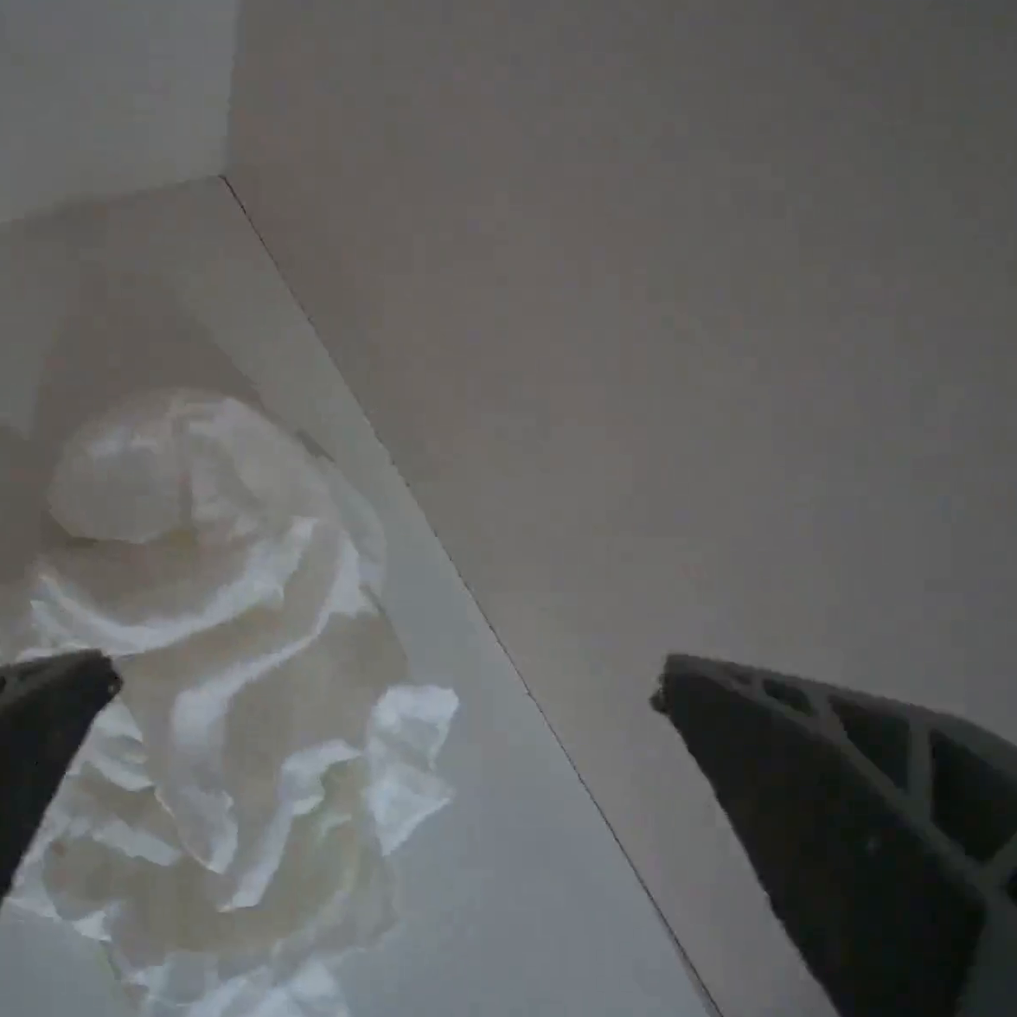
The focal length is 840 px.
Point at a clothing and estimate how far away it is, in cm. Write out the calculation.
Location: (227, 719)
Edge pixels: (28, 880), (380, 588)
Size in the image = √((380 - 28)² + (880 - 588)²) = 457 px
Actual size ≈ 17.4 cm
Distance = focal length · actual size / size in the image = 840 · 17.4 / 457 = 32.0 cm
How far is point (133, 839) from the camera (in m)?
0.28
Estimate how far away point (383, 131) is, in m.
0.34
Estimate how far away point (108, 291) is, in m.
0.45
